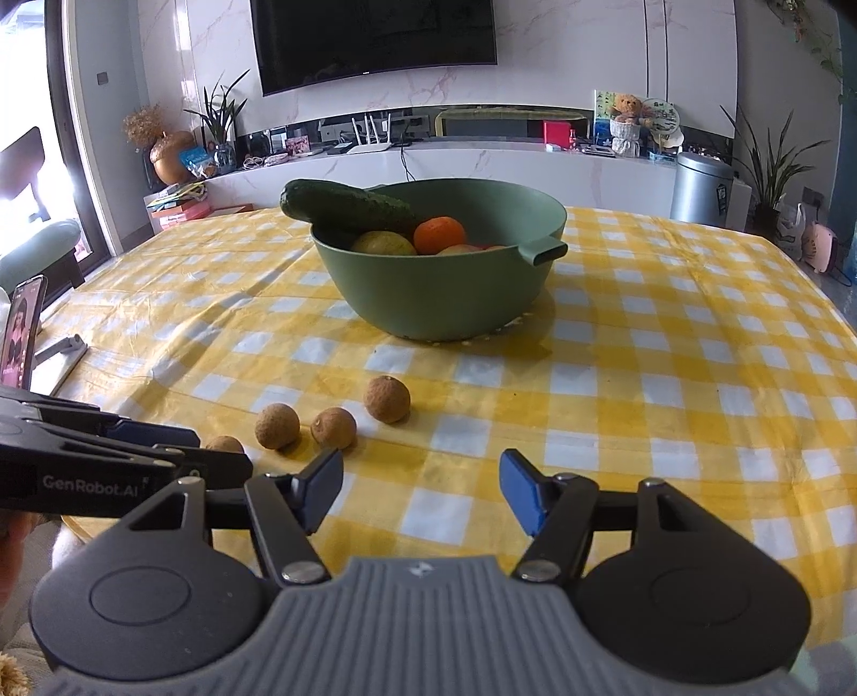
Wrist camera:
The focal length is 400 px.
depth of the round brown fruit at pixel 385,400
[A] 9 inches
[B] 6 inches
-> [A]
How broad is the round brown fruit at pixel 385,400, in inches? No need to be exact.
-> 1 inch
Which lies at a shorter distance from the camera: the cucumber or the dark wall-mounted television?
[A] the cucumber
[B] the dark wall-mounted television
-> [A]
